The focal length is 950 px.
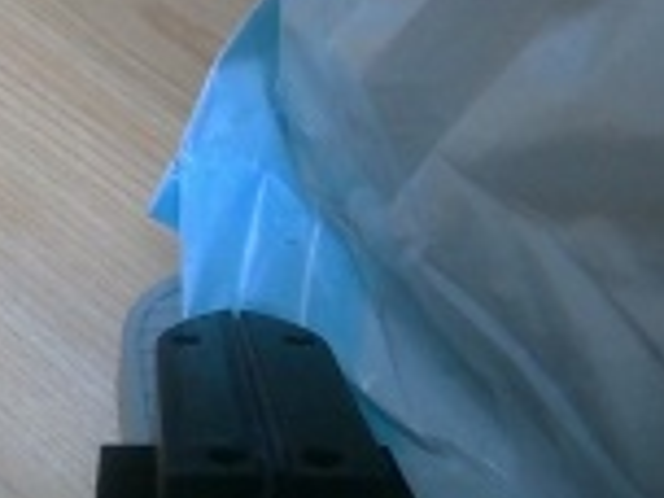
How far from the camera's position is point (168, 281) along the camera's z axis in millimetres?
162

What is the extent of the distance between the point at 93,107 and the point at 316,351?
0.357ft

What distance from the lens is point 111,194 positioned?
0.564 ft

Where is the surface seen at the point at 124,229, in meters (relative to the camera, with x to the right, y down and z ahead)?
(-0.037, -0.004, 0.168)

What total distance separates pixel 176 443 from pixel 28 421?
0.071 meters

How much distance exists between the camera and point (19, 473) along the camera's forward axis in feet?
0.440

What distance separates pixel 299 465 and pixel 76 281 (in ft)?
0.303

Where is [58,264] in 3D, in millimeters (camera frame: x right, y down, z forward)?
(-47, 2, 160)

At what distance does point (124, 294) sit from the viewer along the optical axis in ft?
0.520

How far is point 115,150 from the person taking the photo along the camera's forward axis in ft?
0.587

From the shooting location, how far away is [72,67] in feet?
0.625

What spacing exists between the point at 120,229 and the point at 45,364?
0.031 metres

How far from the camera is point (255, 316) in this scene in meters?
0.098

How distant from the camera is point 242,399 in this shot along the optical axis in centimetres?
8.5

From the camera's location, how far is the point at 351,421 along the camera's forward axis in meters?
0.083

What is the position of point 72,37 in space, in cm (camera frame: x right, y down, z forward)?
(-5.4, -4.4, 19.7)
